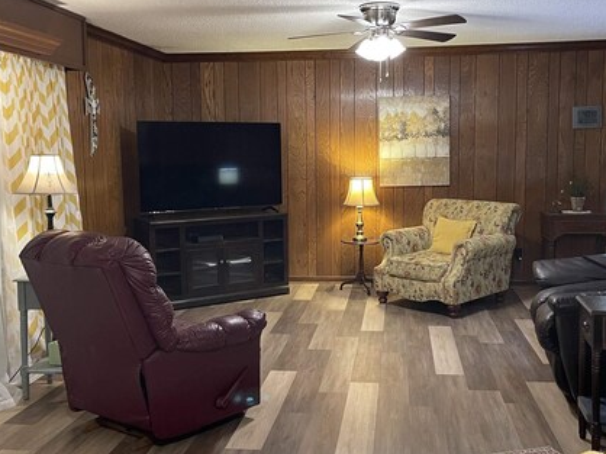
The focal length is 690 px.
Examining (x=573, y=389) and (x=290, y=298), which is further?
(x=290, y=298)

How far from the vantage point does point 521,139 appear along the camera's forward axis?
676 cm

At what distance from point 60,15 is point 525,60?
4.31 metres

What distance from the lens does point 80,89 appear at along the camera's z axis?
5343 millimetres

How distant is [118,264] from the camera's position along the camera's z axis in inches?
116

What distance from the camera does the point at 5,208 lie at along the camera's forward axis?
170 inches

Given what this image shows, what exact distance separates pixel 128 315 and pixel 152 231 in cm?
310

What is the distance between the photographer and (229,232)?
6.67 meters

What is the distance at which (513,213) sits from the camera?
6.13 m

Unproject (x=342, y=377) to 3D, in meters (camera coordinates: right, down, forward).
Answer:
(0.25, 0.94, 4.26)

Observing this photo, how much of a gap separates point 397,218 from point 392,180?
0.40 m

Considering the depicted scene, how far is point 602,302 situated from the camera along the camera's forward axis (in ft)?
10.2

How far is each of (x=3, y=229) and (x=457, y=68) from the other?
450 cm

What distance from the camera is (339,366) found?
4487mm

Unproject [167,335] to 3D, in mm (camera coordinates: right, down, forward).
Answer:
(-614, 494, 3127)

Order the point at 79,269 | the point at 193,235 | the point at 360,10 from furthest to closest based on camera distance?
the point at 193,235
the point at 360,10
the point at 79,269

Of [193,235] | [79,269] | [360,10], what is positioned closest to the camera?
[79,269]

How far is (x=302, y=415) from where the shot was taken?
145 inches

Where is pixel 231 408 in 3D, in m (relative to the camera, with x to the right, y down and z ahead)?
(-0.37, 0.93, 3.52)

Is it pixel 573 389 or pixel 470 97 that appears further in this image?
pixel 470 97

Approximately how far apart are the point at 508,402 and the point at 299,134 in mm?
4016

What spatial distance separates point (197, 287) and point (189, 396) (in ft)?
9.99

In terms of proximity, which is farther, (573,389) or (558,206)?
(558,206)
